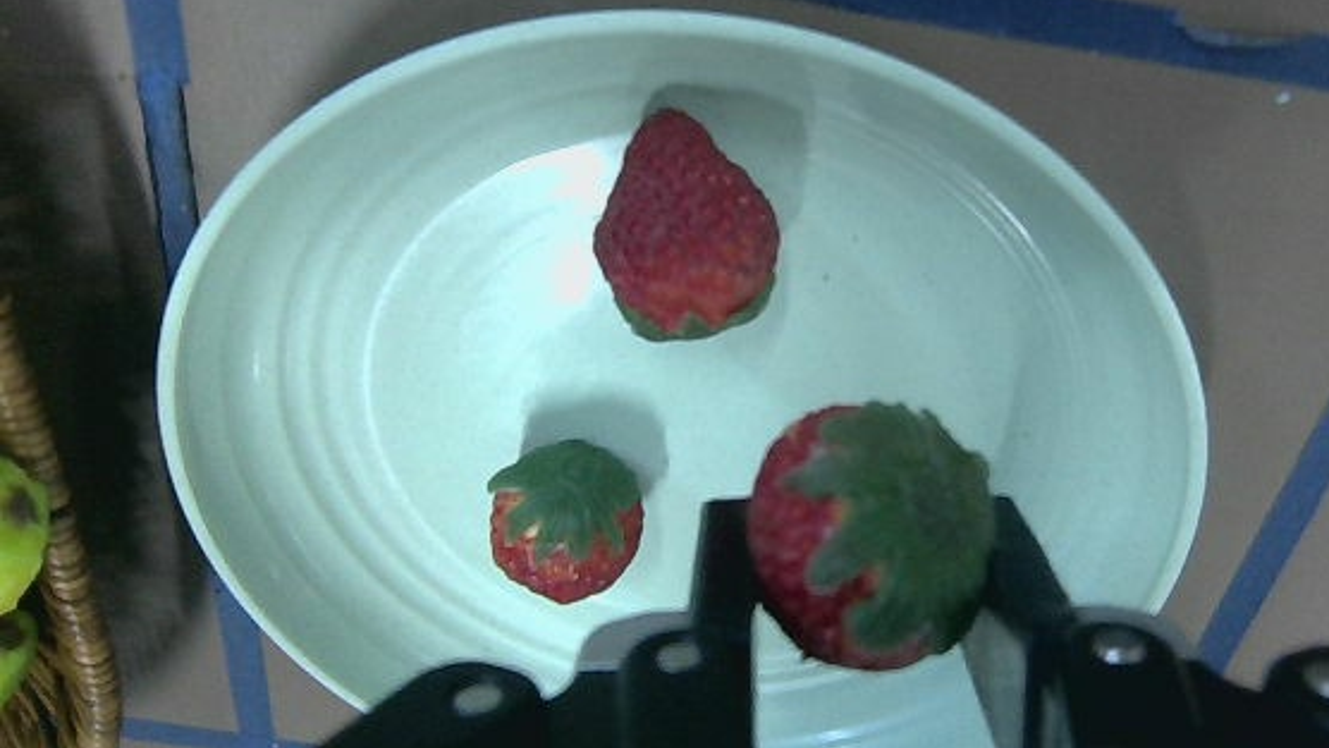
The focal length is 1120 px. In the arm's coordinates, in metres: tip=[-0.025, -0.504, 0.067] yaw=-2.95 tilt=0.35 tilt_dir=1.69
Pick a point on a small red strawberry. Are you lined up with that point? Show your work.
Small red strawberry: pixel (687, 233)
Spot straight below the gripper: (858, 315)
Gap right in the image: about -0.028 m
Gap up in the image: about 0.030 m
Image right, in the arm's axes = (cos(yaw), sin(yaw)) = (cos(-2.95), sin(-2.95)) = (-0.982, -0.190)
Image up, in the arm's axes = (-sin(yaw), cos(yaw)) = (0.190, -0.982)
Move = gap right * image right + gap up * image up = -0.028 * (-0.982, -0.190) + 0.030 * (0.190, -0.982) = (0.033, -0.024) m
New position = tip + move = (-0.025, -0.504) + (0.033, -0.024) = (0.008, -0.528) m
Distance to move = sqrt(0.033^2 + (-0.024)^2) = 0.041 m
Lined up (within 0.02 m)? 0.041 >= 0.02, so no
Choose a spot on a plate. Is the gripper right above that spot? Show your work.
Plate: pixel (390, 316)
Spot straight below the gripper: (858, 315)
Gap right in the image: about -0.089 m
Gap up in the image: about 0.001 m
Image right, in the arm's axes = (cos(yaw), sin(yaw)) = (cos(-2.95), sin(-2.95)) = (-0.982, -0.190)
Image up, in the arm's axes = (-sin(yaw), cos(yaw)) = (0.190, -0.982)
Move = gap right * image right + gap up * image up = -0.089 * (-0.982, -0.190) + 0.001 * (0.190, -0.982) = (0.088, 0.016) m
New position = tip + move = (-0.025, -0.504) + (0.088, 0.016) = (0.063, -0.488) m
Distance to move = sqrt(0.088^2 + 0.016^2) = 0.089 m
Lined up (within 0.02 m)? 0.089 >= 0.02, so no
